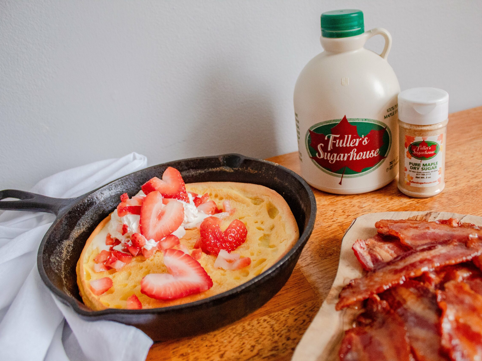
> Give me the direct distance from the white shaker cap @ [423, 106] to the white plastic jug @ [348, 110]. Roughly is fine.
about 7 cm
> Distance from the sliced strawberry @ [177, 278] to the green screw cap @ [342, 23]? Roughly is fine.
about 28 cm
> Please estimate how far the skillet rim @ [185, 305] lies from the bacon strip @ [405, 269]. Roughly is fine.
about 17 cm
